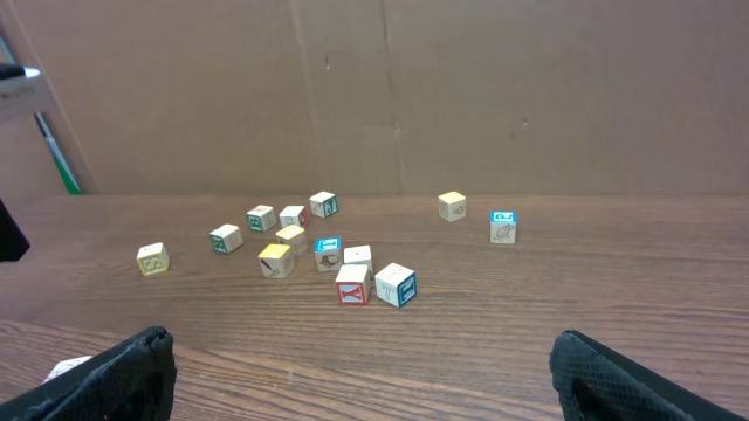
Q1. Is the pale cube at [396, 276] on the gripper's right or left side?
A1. Right, I think.

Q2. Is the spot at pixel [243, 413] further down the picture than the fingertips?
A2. Yes.

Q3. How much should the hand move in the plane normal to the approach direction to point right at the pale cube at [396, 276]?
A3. Go 2 cm right and 15 cm down.

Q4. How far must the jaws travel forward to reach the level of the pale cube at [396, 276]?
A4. Around 25 cm to go.

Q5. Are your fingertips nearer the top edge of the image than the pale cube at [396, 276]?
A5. No.

